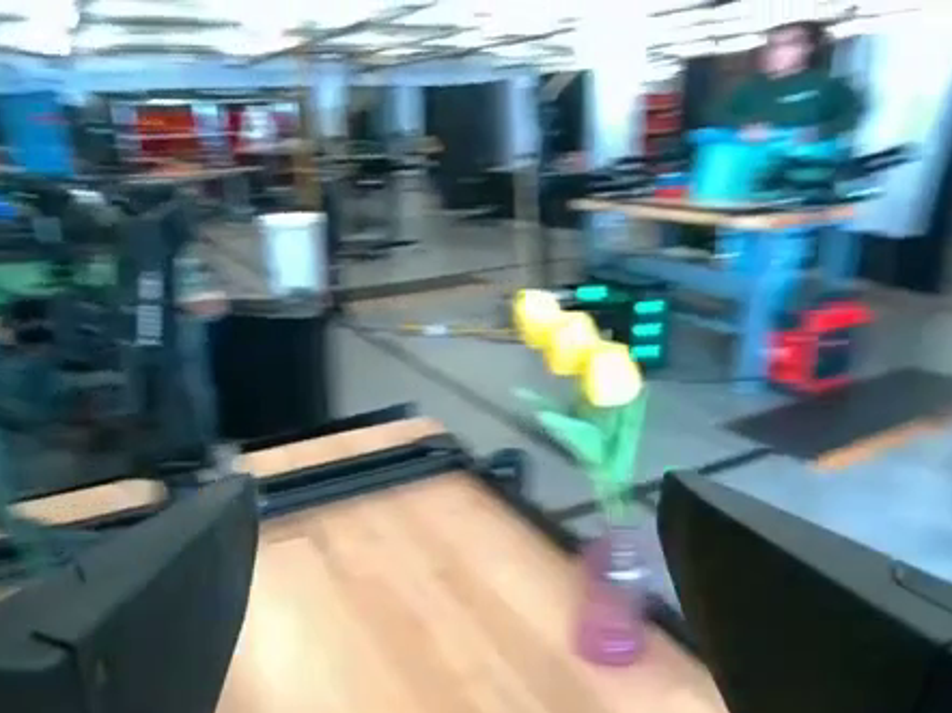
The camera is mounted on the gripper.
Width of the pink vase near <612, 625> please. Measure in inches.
around 2.0 inches

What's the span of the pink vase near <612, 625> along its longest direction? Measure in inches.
around 4.7 inches

